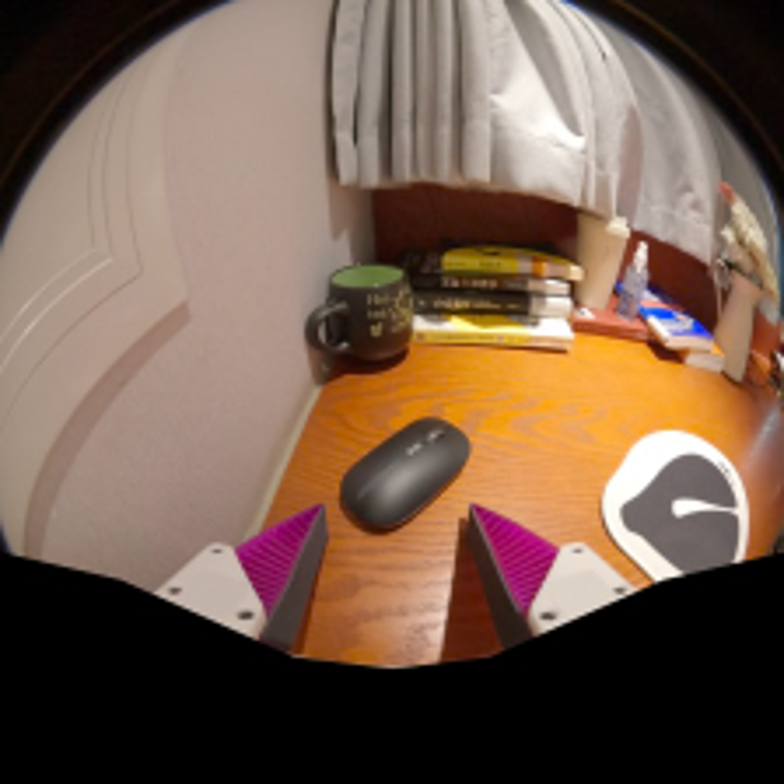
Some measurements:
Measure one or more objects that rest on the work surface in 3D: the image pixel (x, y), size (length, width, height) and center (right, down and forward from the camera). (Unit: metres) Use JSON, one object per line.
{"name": "black computer mouse", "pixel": [407, 470], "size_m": [0.099, 0.051, 0.031], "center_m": [0.011, 0.061, 0.216]}

